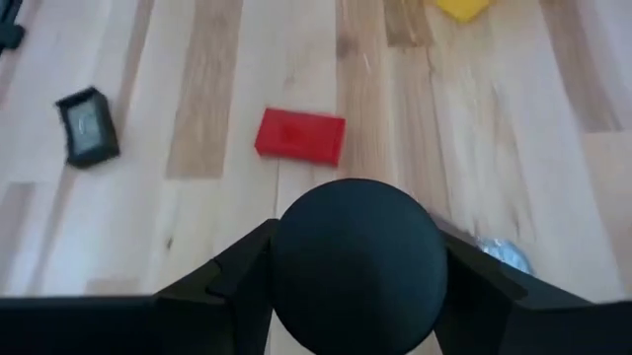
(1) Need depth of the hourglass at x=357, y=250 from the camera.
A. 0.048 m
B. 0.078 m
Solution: B
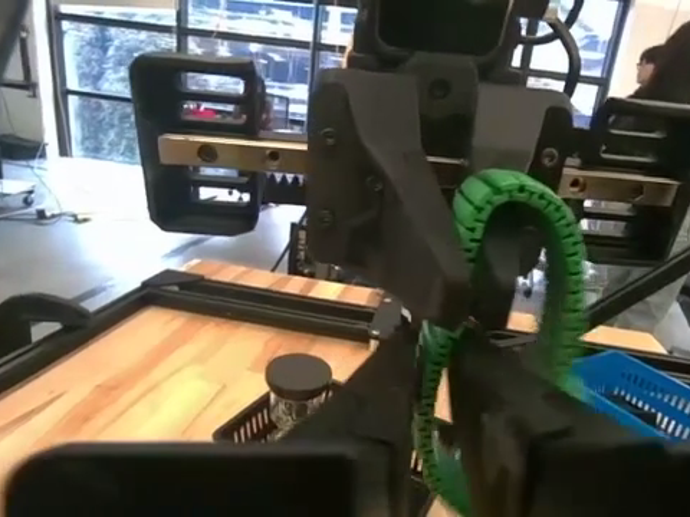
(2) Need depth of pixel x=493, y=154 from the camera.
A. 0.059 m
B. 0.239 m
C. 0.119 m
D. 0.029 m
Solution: C
